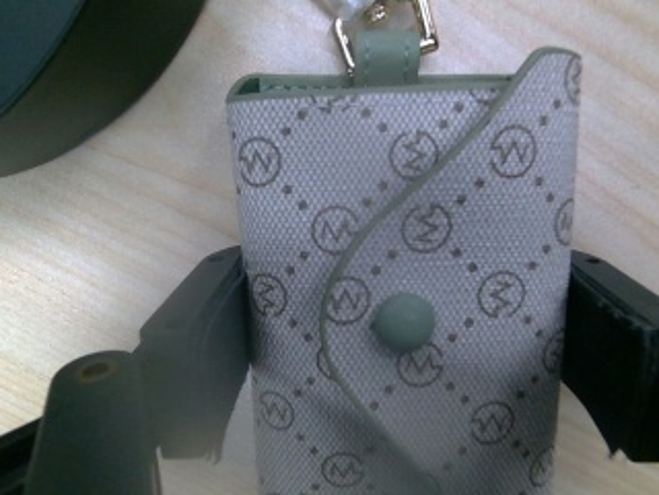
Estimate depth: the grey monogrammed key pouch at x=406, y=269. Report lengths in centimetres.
The depth is 6.4 centimetres.
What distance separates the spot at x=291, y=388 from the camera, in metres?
The depth is 0.074 metres.
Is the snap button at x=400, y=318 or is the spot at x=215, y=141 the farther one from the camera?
That's the spot at x=215, y=141.
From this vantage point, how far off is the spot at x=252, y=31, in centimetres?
About 9.4 centimetres from the camera.
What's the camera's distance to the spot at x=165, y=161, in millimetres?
I'd say 101 millimetres.
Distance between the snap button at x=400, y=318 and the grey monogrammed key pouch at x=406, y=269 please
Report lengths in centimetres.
That's roughly 0.7 centimetres.
